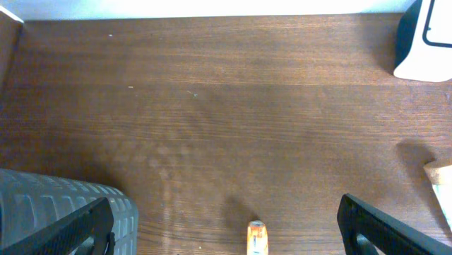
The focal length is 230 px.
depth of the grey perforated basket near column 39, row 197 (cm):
17.8
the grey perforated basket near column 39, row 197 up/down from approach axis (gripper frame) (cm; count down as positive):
5.5
